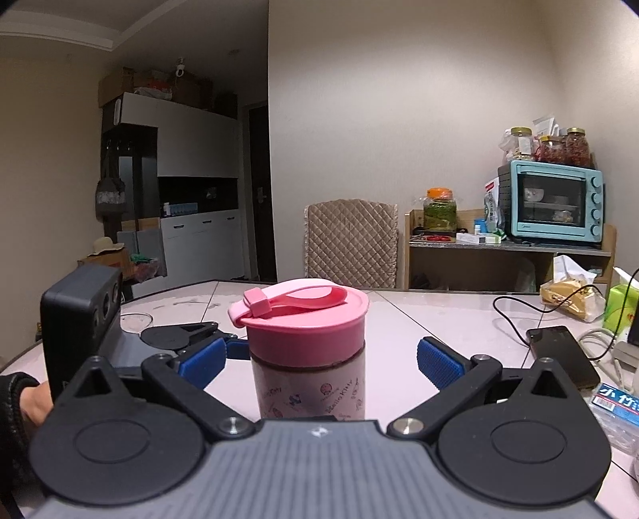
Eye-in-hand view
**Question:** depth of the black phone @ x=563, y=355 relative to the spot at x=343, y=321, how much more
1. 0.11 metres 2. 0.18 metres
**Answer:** 1

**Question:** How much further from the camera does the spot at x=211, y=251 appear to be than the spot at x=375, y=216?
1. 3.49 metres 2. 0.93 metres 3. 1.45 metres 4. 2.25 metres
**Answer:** 3

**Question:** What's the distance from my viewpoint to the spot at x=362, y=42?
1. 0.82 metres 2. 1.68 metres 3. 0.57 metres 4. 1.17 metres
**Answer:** 4

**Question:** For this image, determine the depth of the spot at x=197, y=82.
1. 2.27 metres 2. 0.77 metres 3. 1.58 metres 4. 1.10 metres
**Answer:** 1

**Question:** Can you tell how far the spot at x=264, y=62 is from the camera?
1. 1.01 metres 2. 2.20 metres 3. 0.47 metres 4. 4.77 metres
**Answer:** 2

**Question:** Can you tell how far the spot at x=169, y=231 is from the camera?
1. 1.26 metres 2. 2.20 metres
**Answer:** 2

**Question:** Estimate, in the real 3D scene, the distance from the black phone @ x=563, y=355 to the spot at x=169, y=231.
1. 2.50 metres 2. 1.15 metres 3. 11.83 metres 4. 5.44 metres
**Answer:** 1

